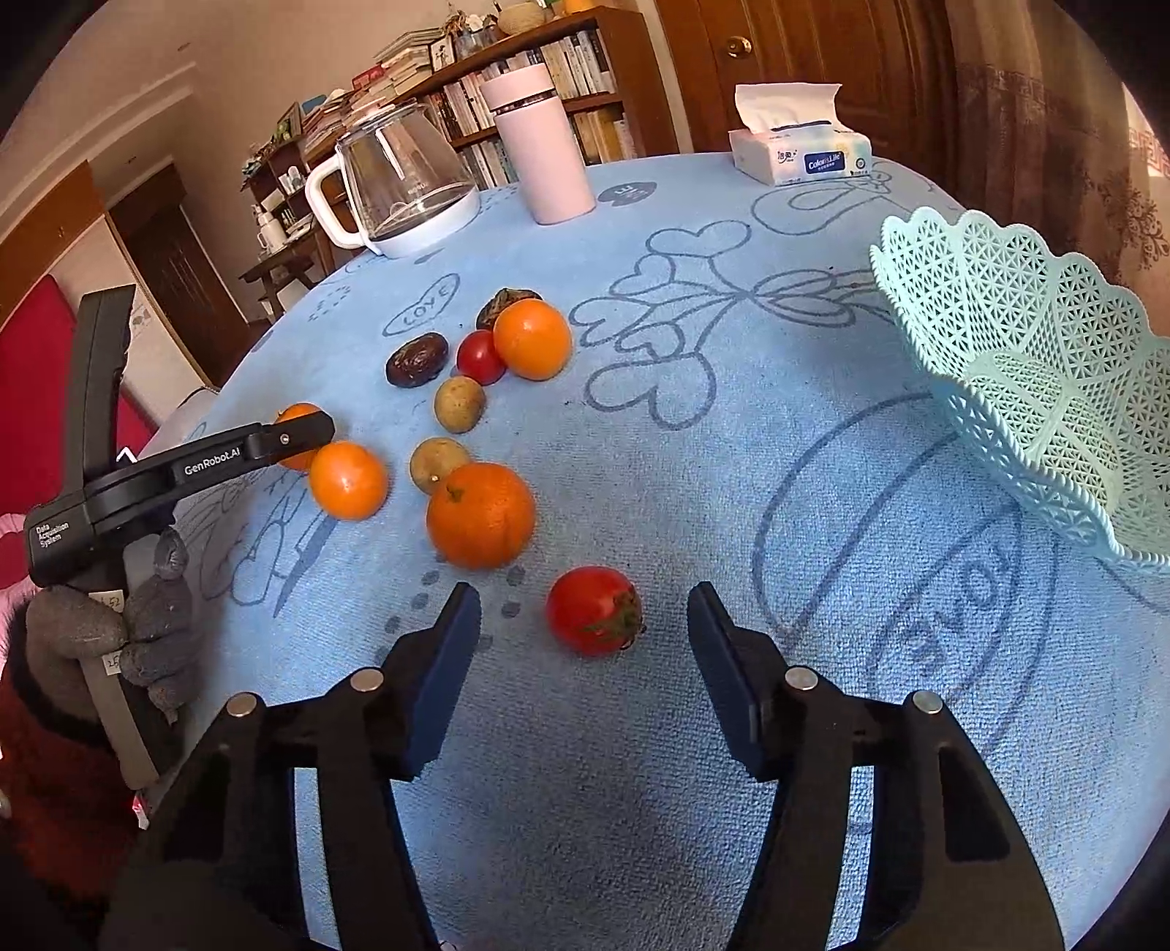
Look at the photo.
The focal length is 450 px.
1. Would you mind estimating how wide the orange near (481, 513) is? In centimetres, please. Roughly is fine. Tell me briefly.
Somewhere near 4 centimetres.
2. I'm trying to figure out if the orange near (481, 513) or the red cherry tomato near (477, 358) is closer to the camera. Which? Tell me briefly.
The orange is nearer the lens.
